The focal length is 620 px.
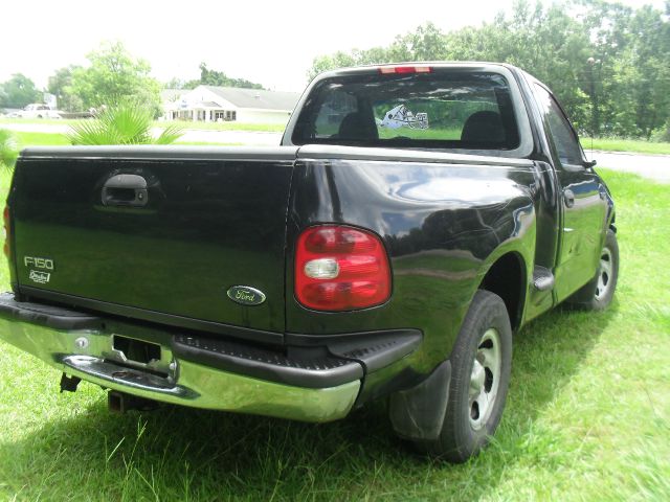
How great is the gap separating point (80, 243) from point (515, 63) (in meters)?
60.8

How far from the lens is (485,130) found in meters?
3.84

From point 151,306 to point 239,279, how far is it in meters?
0.45

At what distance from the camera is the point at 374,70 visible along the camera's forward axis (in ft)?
13.5

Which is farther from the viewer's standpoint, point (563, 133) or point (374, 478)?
point (563, 133)

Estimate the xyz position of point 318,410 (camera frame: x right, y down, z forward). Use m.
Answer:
(-0.05, 0.51, 2.00)

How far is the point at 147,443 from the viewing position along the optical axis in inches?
116

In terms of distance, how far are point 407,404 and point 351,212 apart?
0.83 m

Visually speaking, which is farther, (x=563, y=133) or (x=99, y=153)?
(x=563, y=133)

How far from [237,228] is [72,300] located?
3.09 ft

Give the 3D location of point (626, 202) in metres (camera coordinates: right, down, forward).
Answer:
(5.33, -0.89, 11.40)

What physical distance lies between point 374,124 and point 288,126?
2.17ft

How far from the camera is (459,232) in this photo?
2.40 meters

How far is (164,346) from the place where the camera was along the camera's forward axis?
2.34m

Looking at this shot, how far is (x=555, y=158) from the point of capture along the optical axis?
3.71 metres

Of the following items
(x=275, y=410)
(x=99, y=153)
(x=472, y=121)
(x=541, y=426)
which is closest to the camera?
(x=275, y=410)

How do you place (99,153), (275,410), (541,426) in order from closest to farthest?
(275,410)
(99,153)
(541,426)

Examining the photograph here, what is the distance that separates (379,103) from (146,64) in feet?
264

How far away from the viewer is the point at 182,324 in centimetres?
229

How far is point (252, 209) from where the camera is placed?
2.09 m

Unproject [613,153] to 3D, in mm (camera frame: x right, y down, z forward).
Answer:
(12679, -4448, 28344)

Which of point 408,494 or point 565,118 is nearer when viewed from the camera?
point 408,494

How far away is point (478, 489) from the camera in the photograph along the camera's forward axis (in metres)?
2.57
